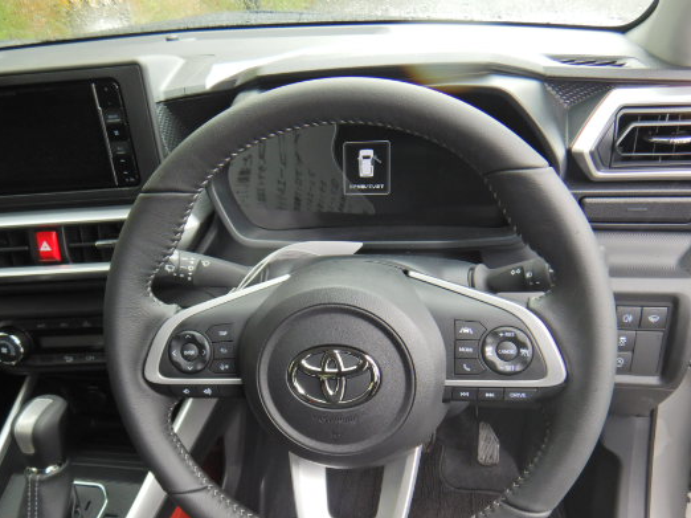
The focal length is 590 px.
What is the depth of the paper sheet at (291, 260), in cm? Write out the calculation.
Endpoints: (236, 285), (362, 245)
Actual size ≈ 11.2 cm
Size in pixels = sqrt((362 - 236)^2 + (285 - 245)^2) = 132 px
Depth = focal length * actual size / size in pixels = 590 * 11.2 / 132 = 50.1 cm
